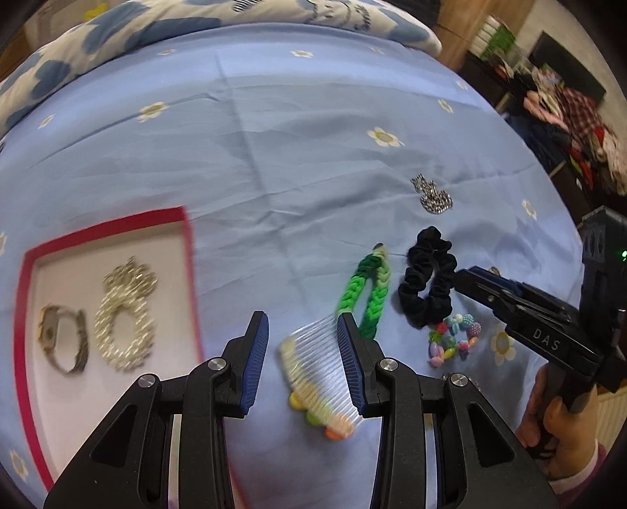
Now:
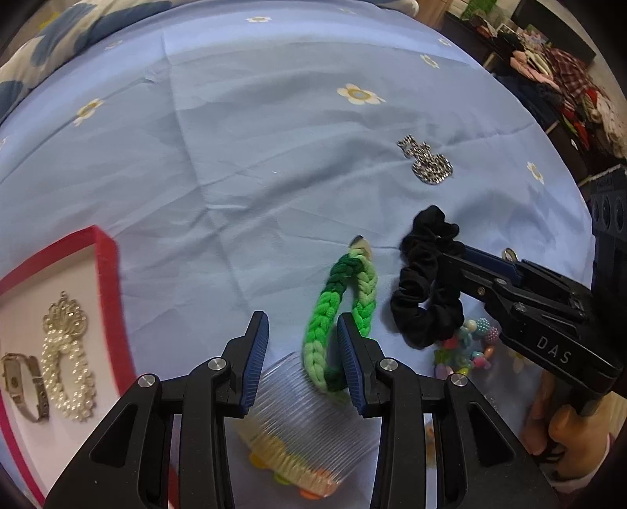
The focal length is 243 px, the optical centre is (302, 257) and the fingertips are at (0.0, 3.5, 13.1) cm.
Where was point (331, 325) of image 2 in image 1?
[358, 298]
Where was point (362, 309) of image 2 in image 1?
[378, 291]
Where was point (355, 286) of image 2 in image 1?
[375, 276]
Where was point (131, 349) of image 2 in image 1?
[199, 308]
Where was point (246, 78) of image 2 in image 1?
[297, 112]
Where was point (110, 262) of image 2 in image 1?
[186, 240]
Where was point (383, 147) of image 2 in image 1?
[399, 182]
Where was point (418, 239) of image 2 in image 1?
[420, 249]
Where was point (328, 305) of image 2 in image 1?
[357, 284]
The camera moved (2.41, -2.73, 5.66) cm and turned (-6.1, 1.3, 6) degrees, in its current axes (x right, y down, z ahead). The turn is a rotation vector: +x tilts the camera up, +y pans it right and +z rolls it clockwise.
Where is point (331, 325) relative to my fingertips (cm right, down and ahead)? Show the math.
Match in image 1: (358, 298)
Lens distortion: small
With the camera's turn undone = (358, 298) rotated by (6.1, -1.3, -6) degrees = (354, 266)
Disparity in y = 266 − 325 = -59 px
Pixels from centre = 266 − 257 = 9 px
Depth = (focal length × move down − pixels from centre × move ahead) ÷ disparity = (243 × (-2.73) − 9 × 5.66) ÷ (-59) = (-663.39 − 50.94) ÷ (-59) = -714.33 ÷ (-59) = 12.1 cm
Right of the camera = (x − centre x) × depth ÷ focal length = (331 − 302) × 12.1 ÷ 243 = 1.4 cm
Down from the camera = (y − centre y) × depth ÷ focal length = (325 − 257) × 12.1 ÷ 243 = 3.4 cm
Offset = (right, down, depth) − fingertips = (1.4, 3.4, 12.1) − (0.0, 3.5, 13.1) = (1.4, -0.1, -1.0) cm
Between the fingers? yes
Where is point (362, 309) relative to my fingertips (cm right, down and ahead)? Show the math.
Match in image 1: (378, 291)
Lens distortion: small
With the camera's turn undone = (378, 291) rotated by (6.1, -1.3, -6) degrees = (373, 257)
Disparity in y = 257 − 309 = -52 px
Pixels from centre = 257 − 257 = 0 px
Depth = (focal length × move down − pixels from centre × move ahead) ÷ disparity = (243 × (-2.73) − 0 × 5.66) ÷ (-52) = (-663.39 − 0) ÷ (-52) = -663.39 ÷ (-52) = 12.8 cm
Right of the camera ≈ 3.3 cm
Down from the camera ≈ 2.8 cm
Offset = (right, down, depth) − fingertips = (3.3, 2.8, 12.8) − (0.0, 3.5, 13.1) = (3.3, -0.7, -0.3) cm
Between the fingers? maybe
